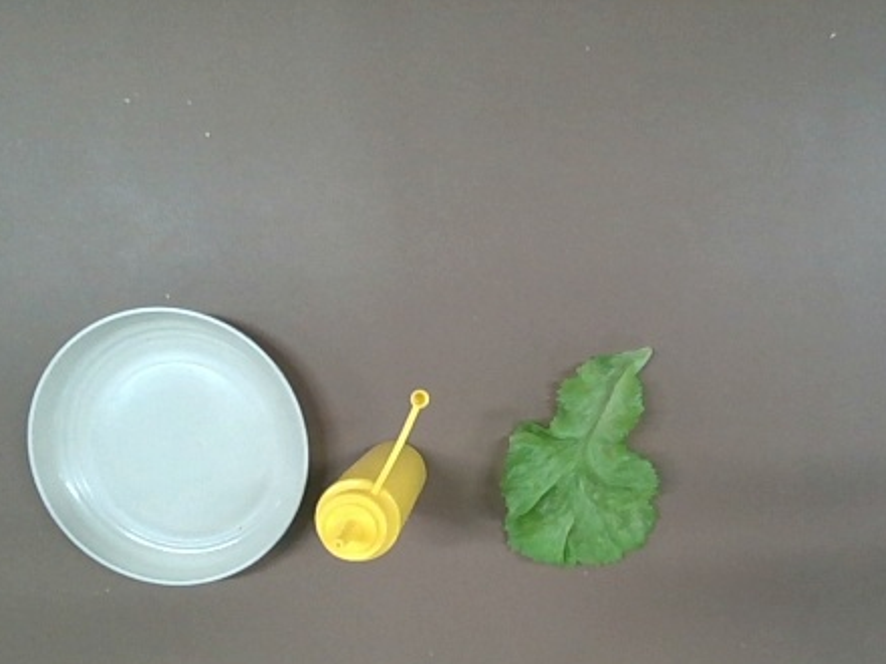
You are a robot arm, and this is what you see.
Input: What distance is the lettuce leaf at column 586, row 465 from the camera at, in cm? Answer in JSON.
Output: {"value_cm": 55.1}
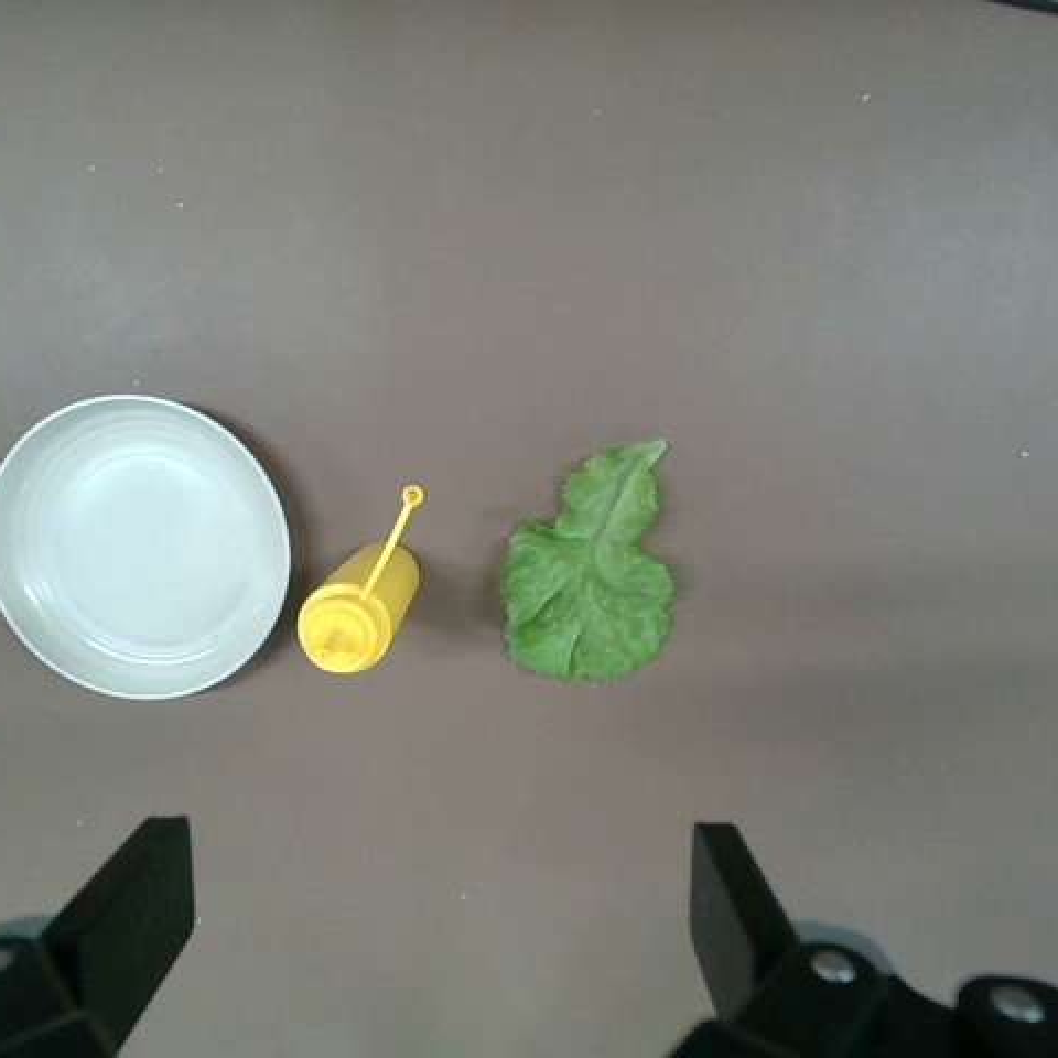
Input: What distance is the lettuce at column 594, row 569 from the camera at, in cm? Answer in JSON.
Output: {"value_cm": 55.1}
